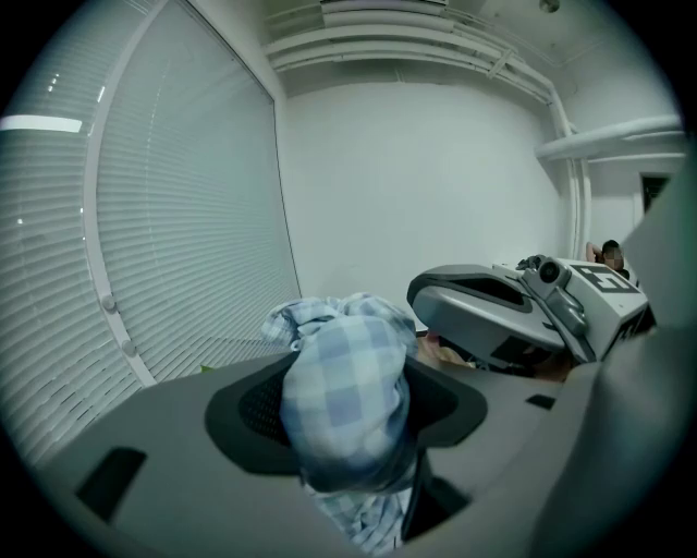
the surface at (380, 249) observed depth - 120 cm
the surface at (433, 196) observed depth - 111 cm
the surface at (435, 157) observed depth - 105 cm
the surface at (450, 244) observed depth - 118 cm
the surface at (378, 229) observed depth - 117 cm
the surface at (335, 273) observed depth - 124 cm
